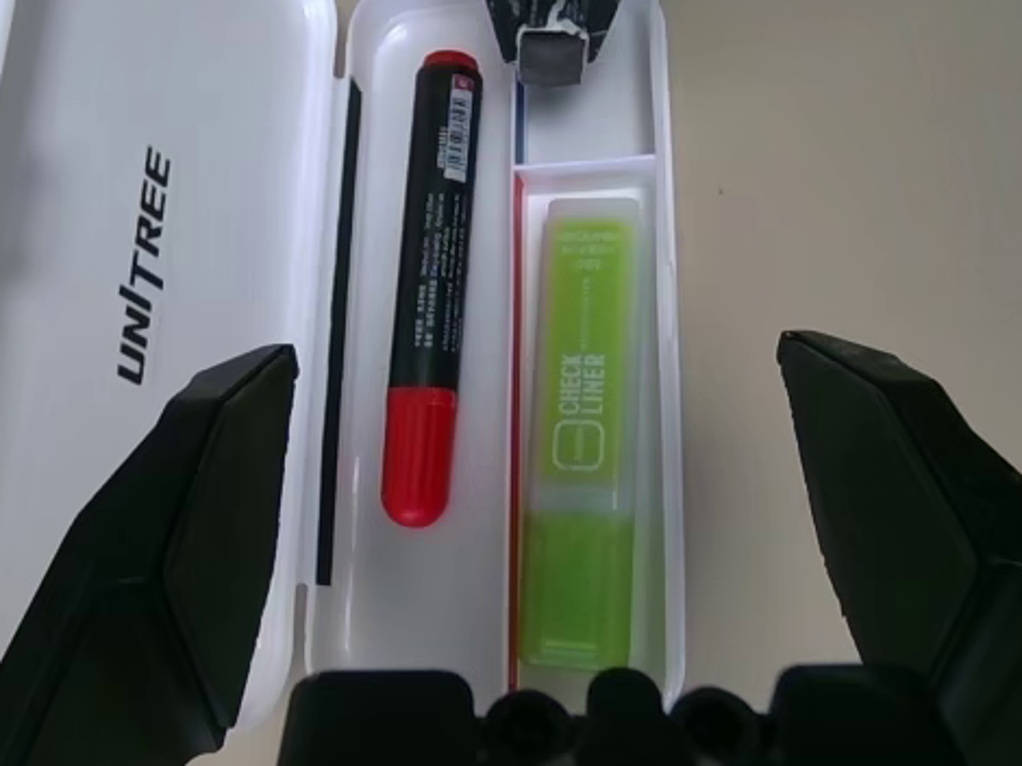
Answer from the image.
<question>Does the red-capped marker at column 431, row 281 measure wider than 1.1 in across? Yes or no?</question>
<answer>no</answer>
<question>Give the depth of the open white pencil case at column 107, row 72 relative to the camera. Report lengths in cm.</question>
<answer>18.6 cm</answer>
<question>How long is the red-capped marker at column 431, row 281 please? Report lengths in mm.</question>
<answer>126 mm</answer>
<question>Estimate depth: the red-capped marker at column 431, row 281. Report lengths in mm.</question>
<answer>215 mm</answer>
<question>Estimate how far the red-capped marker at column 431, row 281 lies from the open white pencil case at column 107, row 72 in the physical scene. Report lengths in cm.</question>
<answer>8.7 cm</answer>
